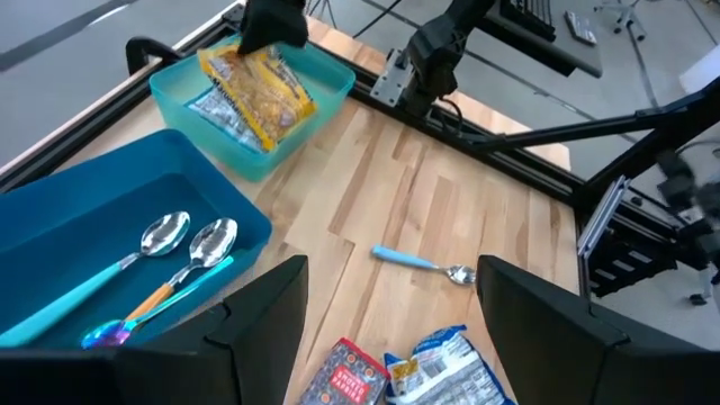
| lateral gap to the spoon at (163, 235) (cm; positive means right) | -23.1 |
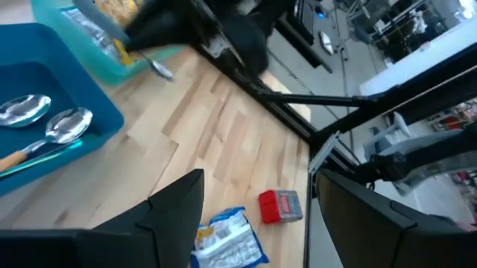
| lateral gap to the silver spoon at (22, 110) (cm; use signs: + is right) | -29.4 |
